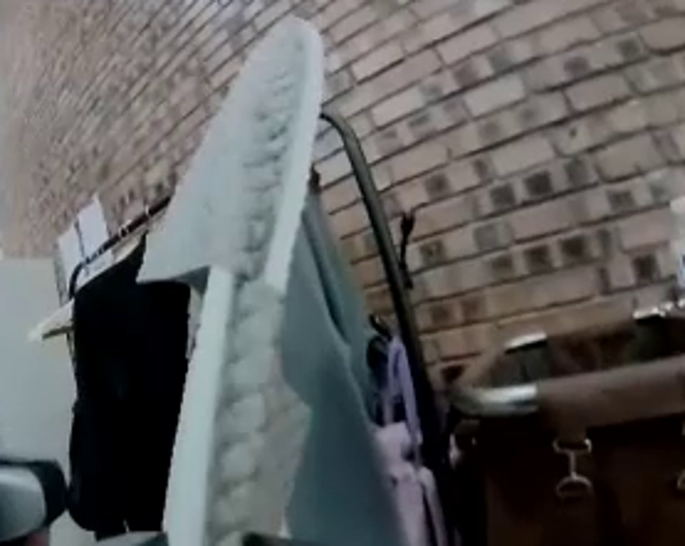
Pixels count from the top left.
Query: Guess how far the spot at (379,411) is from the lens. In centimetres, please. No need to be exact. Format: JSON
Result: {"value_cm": 56}
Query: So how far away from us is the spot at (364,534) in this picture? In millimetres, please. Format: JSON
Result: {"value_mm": 338}
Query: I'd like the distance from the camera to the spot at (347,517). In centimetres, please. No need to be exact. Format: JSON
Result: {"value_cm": 35}
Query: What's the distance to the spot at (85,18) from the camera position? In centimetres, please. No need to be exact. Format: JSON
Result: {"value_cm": 139}
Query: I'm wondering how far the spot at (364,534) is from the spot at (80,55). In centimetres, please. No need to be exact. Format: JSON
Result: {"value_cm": 207}
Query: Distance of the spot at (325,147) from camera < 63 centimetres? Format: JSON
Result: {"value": false}
